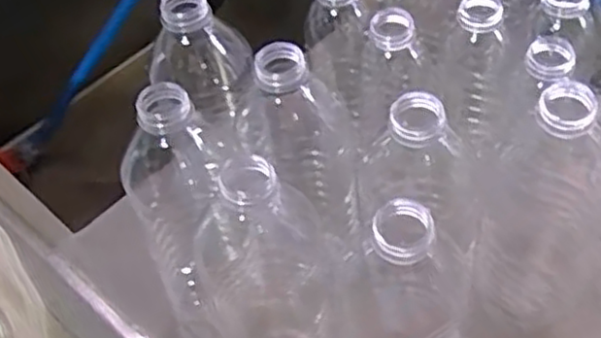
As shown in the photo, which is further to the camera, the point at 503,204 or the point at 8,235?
the point at 8,235

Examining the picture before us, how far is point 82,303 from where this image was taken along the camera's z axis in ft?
2.114

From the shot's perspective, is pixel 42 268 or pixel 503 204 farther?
pixel 42 268

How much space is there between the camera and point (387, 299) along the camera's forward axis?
1.831 feet

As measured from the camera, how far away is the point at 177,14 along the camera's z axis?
0.486 metres

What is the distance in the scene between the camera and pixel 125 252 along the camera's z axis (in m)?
0.673

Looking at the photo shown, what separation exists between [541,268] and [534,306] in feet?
0.115

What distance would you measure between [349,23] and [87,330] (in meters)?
0.341

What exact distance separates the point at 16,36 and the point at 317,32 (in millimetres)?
784

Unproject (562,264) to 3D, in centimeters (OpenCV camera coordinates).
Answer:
(20.7, 7.6, 56.8)

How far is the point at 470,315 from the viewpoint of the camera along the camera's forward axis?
59.4 centimetres

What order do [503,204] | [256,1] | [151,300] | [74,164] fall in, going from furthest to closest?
[74,164] > [256,1] > [151,300] > [503,204]

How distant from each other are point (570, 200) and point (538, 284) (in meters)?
0.077

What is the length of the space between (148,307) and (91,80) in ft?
2.274

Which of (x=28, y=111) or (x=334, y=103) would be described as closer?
(x=334, y=103)

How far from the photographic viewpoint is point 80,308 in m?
0.642

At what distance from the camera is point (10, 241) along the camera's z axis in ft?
2.239

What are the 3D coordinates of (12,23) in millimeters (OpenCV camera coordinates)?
(-459, -231, 1178)

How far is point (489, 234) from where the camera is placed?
562mm

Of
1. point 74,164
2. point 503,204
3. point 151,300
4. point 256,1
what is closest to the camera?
point 503,204

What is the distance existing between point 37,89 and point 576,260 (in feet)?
3.340

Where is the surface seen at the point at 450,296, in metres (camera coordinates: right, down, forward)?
(0.122, 0.103, 0.586)

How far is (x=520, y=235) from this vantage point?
22.09 inches
